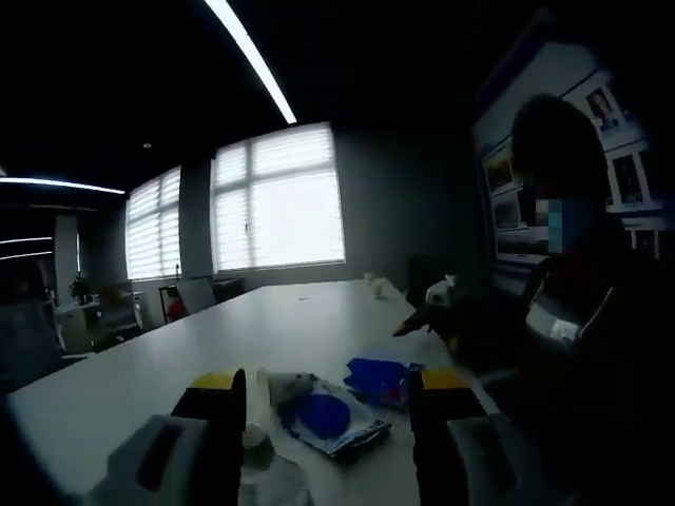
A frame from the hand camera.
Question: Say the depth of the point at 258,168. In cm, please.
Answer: 259 cm.

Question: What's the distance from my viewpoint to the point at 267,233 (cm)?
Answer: 263 cm.

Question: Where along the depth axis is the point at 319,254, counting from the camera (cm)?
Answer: 258 cm.

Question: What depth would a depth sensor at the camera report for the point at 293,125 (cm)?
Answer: 242 cm.

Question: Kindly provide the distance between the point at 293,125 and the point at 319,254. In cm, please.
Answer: 171 cm.

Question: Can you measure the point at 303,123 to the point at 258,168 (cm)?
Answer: 82 cm.

